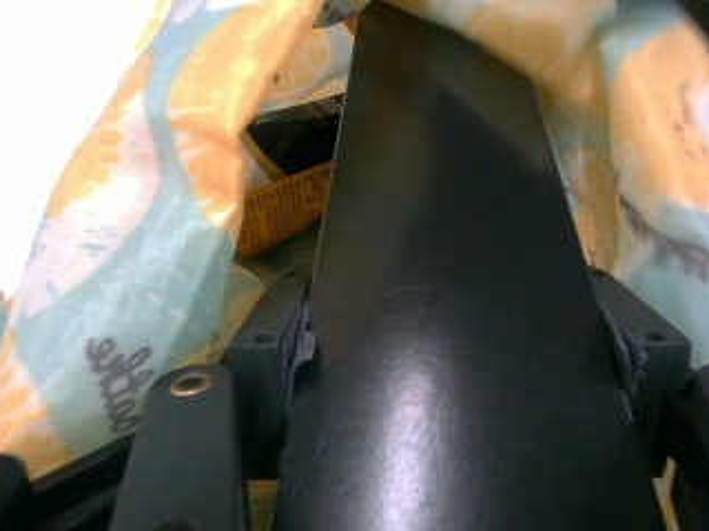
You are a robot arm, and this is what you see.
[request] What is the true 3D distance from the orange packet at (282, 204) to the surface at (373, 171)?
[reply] About 10.9 centimeters.
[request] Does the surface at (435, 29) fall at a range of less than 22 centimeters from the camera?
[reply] yes
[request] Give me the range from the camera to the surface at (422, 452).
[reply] The depth is 6.4 centimeters.
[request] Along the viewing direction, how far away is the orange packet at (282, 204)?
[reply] I'd estimate 21.1 centimeters.
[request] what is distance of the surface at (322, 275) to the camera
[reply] It's 8.7 centimeters away.
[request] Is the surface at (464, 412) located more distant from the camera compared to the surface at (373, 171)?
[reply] no
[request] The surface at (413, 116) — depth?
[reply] I'd estimate 12.8 centimeters.
